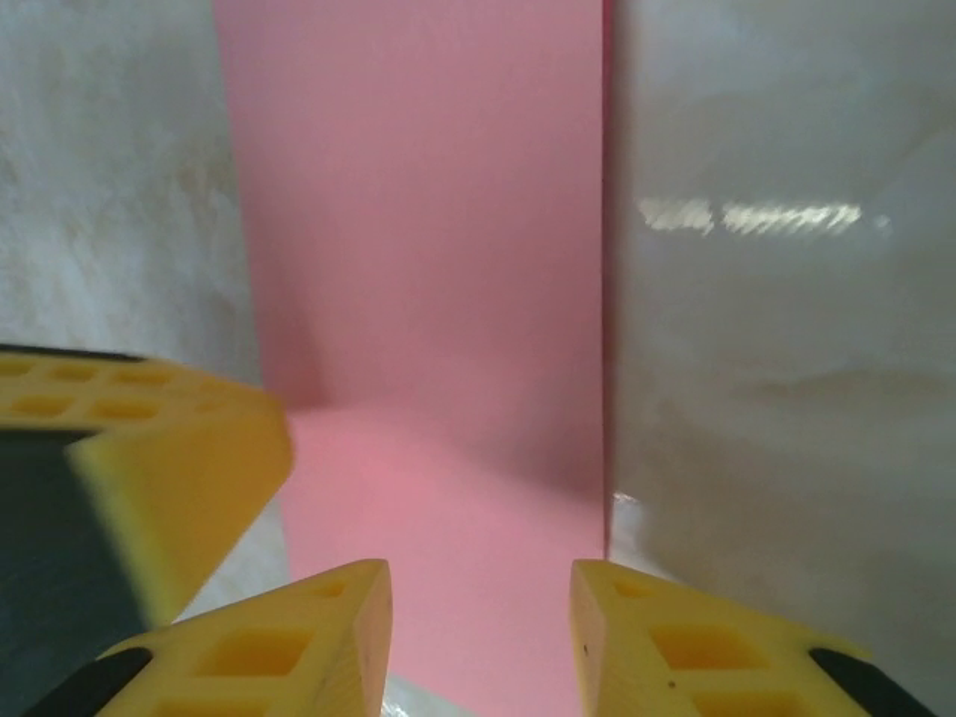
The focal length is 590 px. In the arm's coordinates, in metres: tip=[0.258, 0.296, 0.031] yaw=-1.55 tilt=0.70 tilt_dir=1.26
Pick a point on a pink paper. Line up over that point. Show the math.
Pink paper: pixel (416, 141)
Spot straight below the gripper: (550, 533)
Error right in the image: about -0.030 m
Error up in the image: about 0.071 m
Image right, in the arm's axes = (cos(yaw), sin(yaw)) = (cos(-1.55), sin(-1.55)) = (0.021, -1.000)
Image up, in the arm's axes = (-sin(yaw), cos(yaw)) = (1.000, 0.021)
Move = error right * image right + error up * image up = -0.030 * (0.021, -1.000) + 0.071 * (1.000, 0.021) = (0.070, 0.031) m
New position = tip + move = (0.258, 0.296) + (0.070, 0.031) = (0.328, 0.327) m
Length of the move = sqrt(0.070^2 + 0.031^2) = 0.077 m
Already lined up (within 0.02 m)? 0.077 >= 0.02, so no
